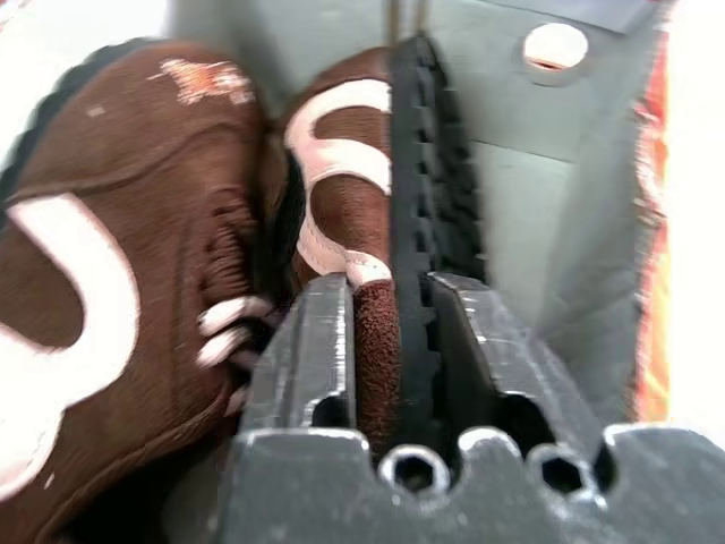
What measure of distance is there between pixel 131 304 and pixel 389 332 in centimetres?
5.9

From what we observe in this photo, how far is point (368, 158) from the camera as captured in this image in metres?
0.116

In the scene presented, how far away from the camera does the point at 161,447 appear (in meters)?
0.104

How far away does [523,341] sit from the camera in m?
0.075

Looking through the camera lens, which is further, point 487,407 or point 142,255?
point 142,255

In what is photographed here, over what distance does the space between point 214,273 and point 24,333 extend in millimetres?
41

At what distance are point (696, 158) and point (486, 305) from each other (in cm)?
8.1

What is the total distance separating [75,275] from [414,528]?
89mm

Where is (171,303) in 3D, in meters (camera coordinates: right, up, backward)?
(-0.042, -0.007, -0.101)

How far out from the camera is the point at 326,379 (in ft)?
0.210

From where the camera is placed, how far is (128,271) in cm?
10.1

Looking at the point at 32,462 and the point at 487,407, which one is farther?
the point at 32,462

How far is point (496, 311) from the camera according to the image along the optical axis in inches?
3.34

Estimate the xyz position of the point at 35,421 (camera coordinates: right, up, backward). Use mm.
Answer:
(-70, -33, -97)

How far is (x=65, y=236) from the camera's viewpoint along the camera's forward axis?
0.323 feet

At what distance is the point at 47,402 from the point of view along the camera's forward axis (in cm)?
9.6

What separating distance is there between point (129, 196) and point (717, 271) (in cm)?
14.3

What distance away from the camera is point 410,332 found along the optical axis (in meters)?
0.094

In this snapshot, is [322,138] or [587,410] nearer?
[587,410]

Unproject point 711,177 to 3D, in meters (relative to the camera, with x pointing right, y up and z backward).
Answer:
(0.094, 0.025, -0.116)
